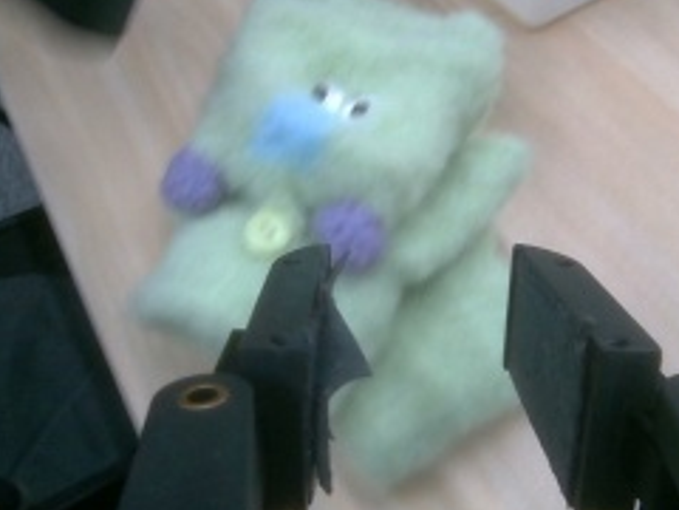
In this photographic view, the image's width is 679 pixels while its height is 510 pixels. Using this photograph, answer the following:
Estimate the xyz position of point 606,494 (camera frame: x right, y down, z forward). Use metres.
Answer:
(0.033, 0.029, 0.074)

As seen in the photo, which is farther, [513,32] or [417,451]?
[513,32]

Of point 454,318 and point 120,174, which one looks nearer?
point 454,318

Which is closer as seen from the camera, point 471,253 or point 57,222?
point 471,253

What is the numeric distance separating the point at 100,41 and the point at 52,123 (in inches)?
4.09

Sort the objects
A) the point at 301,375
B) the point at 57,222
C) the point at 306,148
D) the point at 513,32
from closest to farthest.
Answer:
the point at 301,375
the point at 306,148
the point at 57,222
the point at 513,32

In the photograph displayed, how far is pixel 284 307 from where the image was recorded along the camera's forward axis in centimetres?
8.0

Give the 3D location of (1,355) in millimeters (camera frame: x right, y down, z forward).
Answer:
(-153, 45, 284)

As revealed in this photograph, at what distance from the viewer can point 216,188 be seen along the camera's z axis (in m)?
0.146

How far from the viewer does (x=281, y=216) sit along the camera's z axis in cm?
14.0

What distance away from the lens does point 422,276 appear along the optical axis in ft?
0.491

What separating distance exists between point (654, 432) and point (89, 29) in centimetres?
12.4

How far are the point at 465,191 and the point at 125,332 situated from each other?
4.01 inches

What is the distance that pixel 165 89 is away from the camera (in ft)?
0.730

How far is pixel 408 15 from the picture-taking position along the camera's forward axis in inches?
6.43

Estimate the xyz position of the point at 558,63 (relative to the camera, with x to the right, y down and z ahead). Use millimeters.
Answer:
(76, -66, 210)

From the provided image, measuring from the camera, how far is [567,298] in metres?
0.080

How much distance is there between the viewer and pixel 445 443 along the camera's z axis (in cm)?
14.7

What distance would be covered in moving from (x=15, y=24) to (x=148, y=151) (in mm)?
96

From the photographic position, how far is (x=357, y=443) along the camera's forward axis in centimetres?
14.6

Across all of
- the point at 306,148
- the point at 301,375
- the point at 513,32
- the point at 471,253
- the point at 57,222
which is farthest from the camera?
the point at 513,32

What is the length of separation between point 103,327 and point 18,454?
0.122m

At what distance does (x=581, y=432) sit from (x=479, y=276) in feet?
0.292
